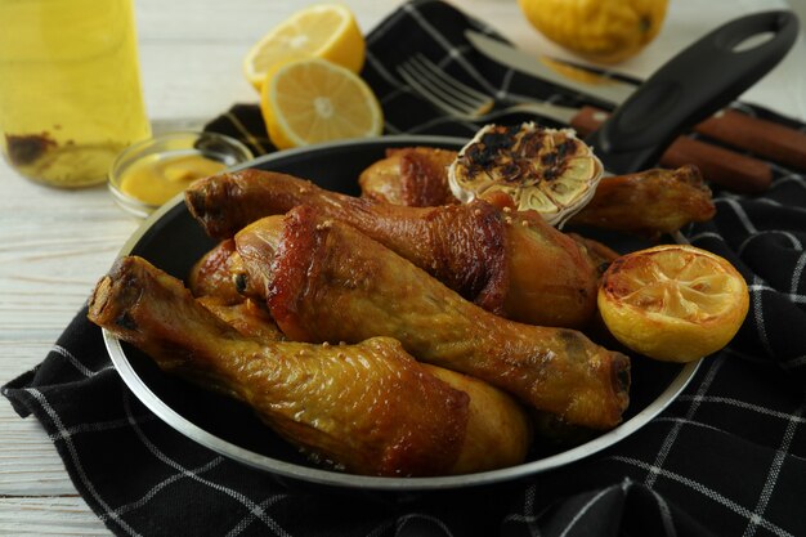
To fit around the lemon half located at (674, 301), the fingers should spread 0.049 m.
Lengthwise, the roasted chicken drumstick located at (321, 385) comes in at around 0.144 m.
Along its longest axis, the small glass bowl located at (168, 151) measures 0.060 m.
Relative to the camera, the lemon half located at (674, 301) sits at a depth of 0.480 m.
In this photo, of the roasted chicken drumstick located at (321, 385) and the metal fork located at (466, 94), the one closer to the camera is the roasted chicken drumstick.
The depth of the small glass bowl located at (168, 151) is 0.660 m.
